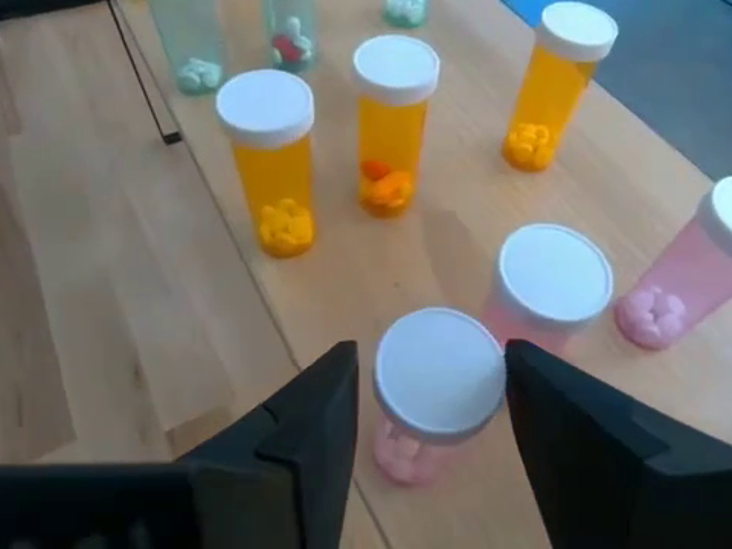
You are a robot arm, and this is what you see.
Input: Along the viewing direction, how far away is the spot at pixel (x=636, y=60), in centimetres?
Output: Roughly 194.2 cm.
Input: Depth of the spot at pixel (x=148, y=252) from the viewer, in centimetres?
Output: Roughly 35.7 cm.
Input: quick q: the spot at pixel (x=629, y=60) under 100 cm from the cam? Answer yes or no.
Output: No.
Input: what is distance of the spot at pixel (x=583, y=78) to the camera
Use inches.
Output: Roughly 6.8 in.
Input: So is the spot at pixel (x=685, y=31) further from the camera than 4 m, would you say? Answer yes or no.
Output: No.
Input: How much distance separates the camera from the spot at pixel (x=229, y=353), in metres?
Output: Roughly 0.318 m.
